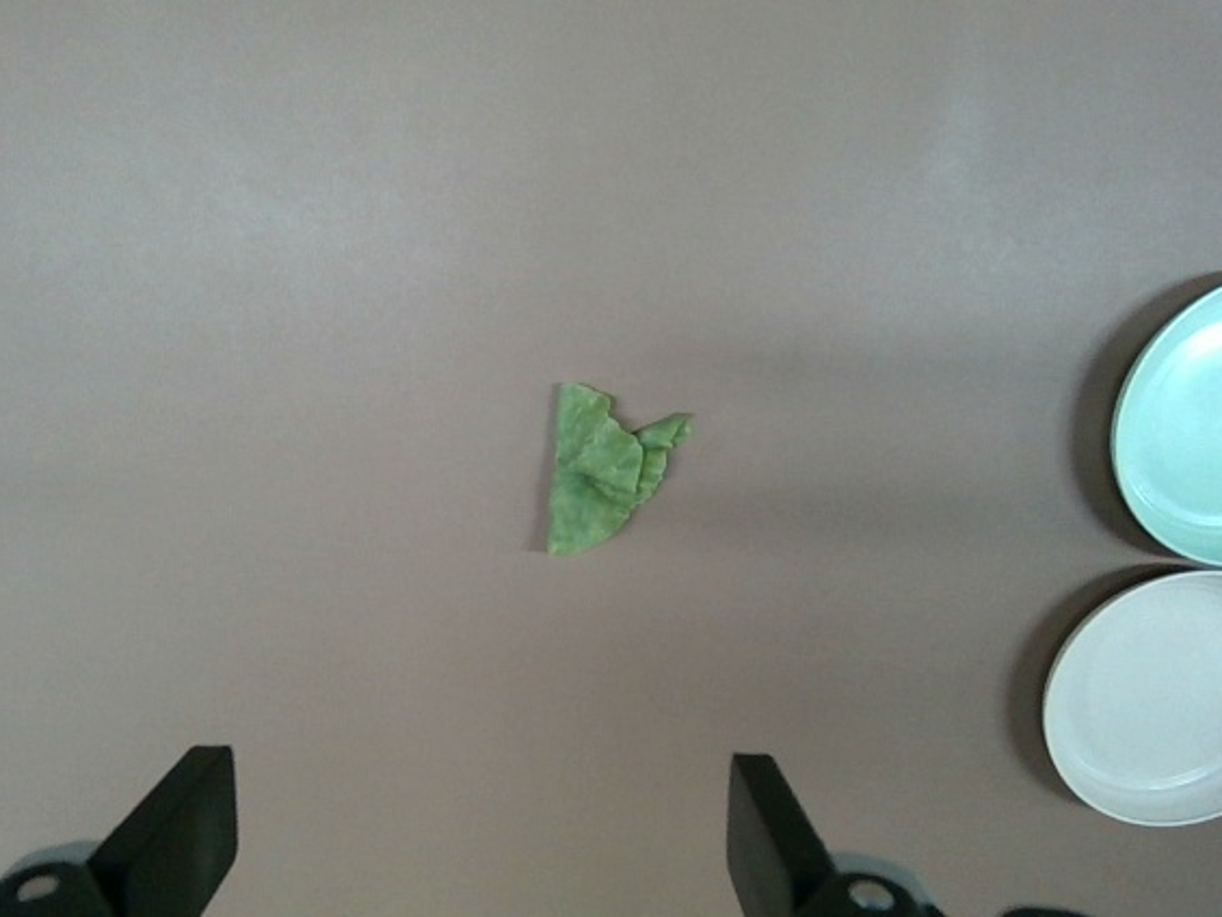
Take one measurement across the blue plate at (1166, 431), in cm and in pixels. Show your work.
True size ≈ 14.6 cm
Edges: (1166, 327), (1166, 546)
Apparent size = 546 - 327 = 219 px
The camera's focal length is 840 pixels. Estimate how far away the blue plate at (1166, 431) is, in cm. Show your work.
Distance from the camera = focal length × true size / apparent size = 840 × 14.6 / 219 = 56.0 cm
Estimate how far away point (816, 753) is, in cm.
62.0
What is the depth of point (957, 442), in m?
0.570
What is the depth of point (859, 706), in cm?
61.2
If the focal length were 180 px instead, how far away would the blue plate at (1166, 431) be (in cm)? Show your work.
Distance from the camera = focal length × true size / apparent size = 180 × 14.6 / 219 = 12.0 cm
